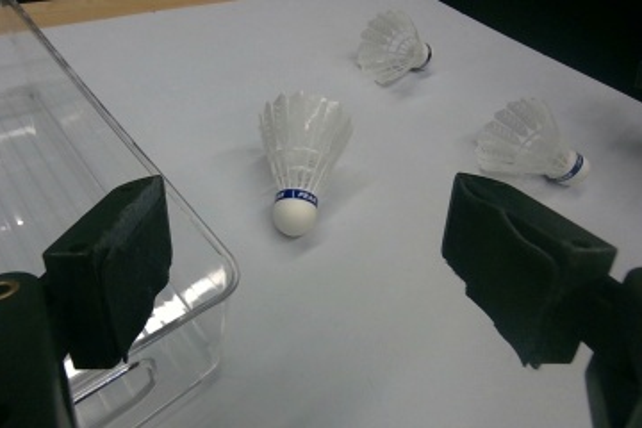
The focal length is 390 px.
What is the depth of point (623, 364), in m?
0.063
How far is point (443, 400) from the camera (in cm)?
18.5
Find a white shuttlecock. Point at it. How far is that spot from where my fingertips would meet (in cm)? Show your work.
Where the fingertips would meet: pixel (299, 197), depth ≈ 10.8 cm
White shuttlecock: pixel (521, 147), depth ≈ 30.8 cm
Ahead = object depth - fingertip depth = 30.8 - 10.8 = 20.0 cm
Right of the fingertips ≈ 18.7 cm
Down from the fingertips ≈ -4.9 cm
Total distance = sqrt(ahead^2 + right^2 + down^2) = sqrt(20.0^2 + 18.7^2 + (-4.9)^2) = 27.8 cm
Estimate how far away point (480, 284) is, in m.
0.089
